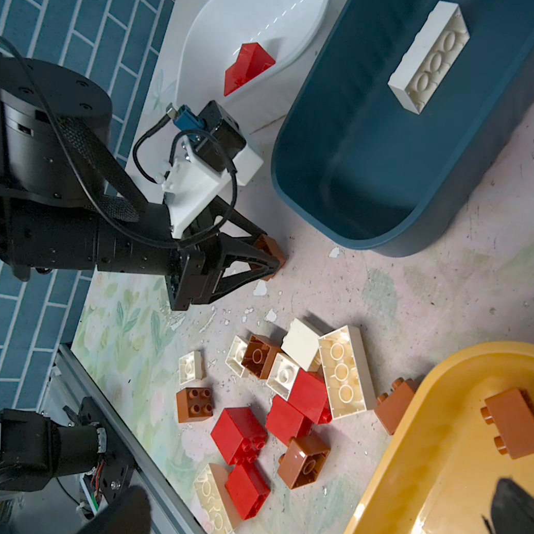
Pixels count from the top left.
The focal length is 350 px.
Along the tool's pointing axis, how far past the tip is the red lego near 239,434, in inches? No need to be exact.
7 inches
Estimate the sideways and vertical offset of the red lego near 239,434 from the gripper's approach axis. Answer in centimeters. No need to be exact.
7 centimeters to the left / 16 centimeters down
